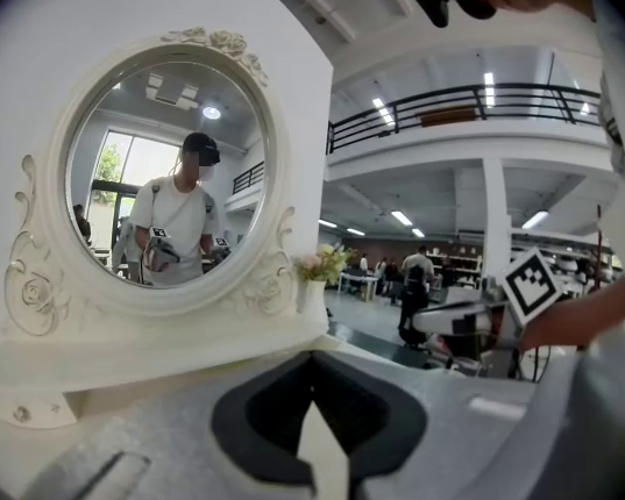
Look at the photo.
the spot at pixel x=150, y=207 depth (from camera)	27.3cm
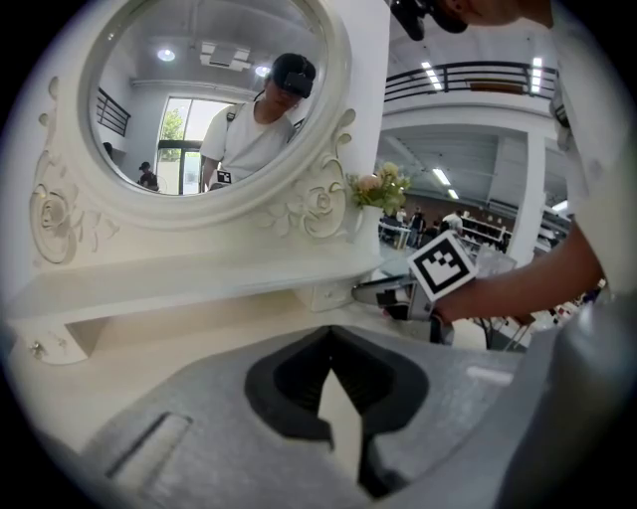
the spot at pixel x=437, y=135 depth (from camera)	181.0cm
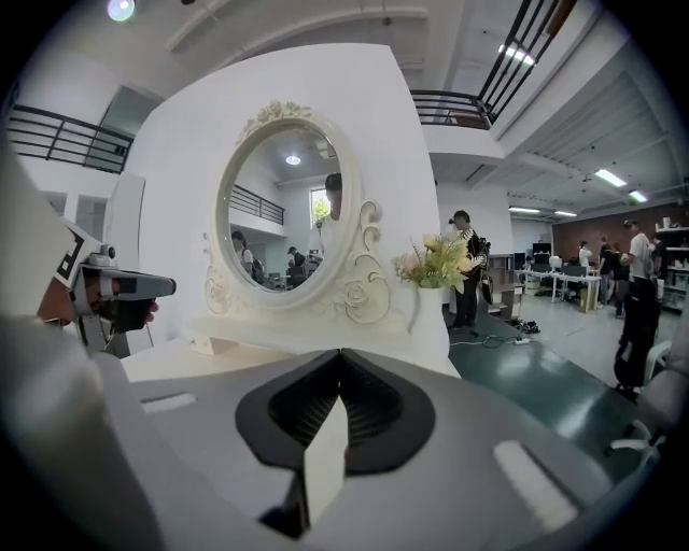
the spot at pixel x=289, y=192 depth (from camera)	47.2cm
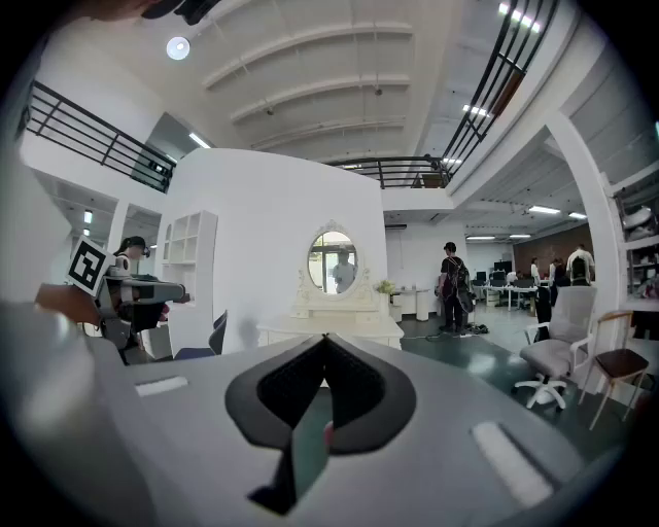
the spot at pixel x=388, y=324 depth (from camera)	97.7cm
